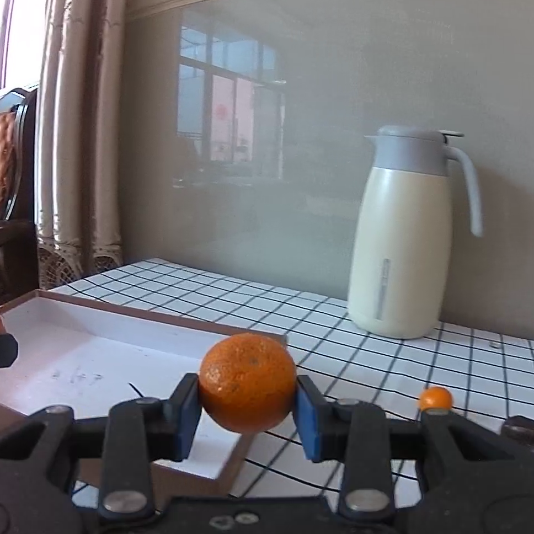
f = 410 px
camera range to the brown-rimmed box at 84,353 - 0.434 m.
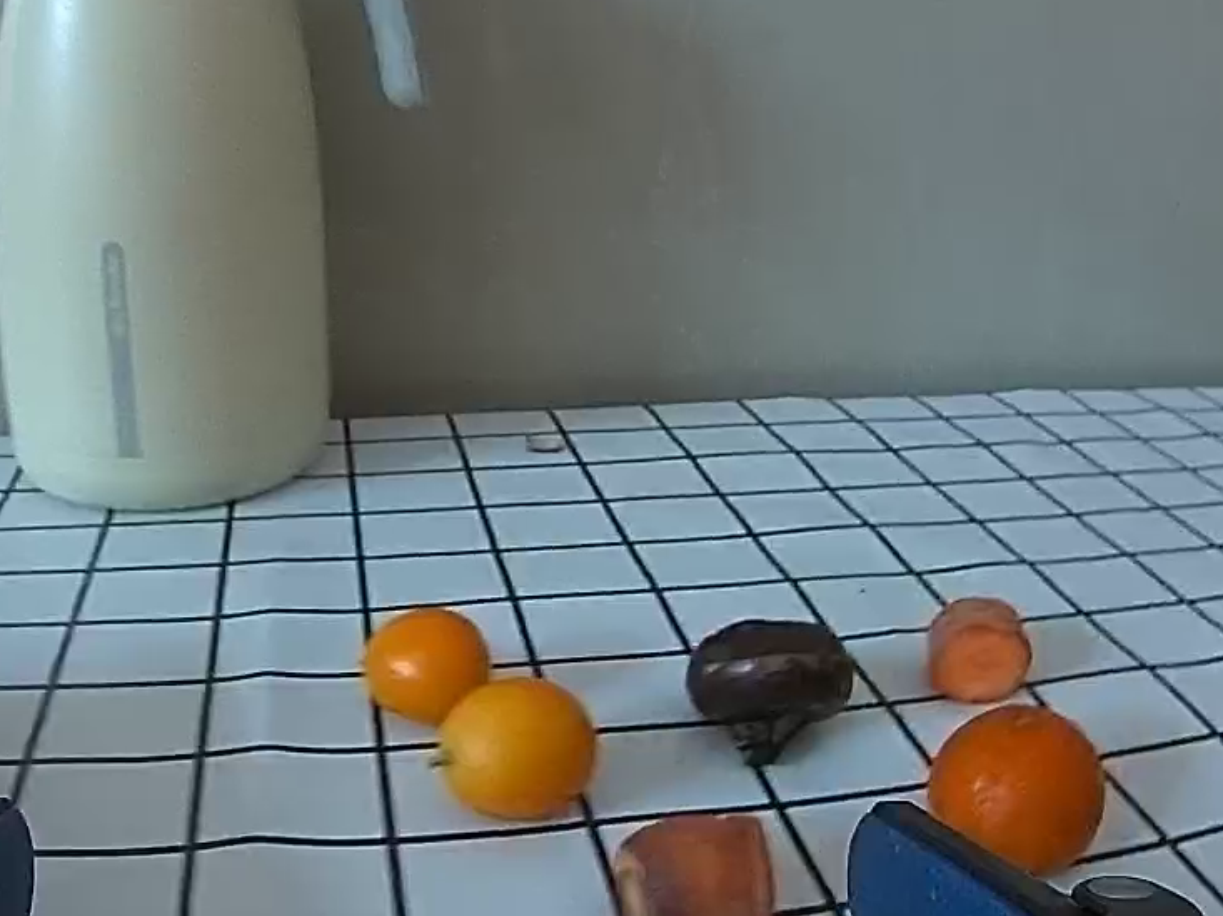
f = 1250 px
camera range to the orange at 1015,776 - 0.251 m.
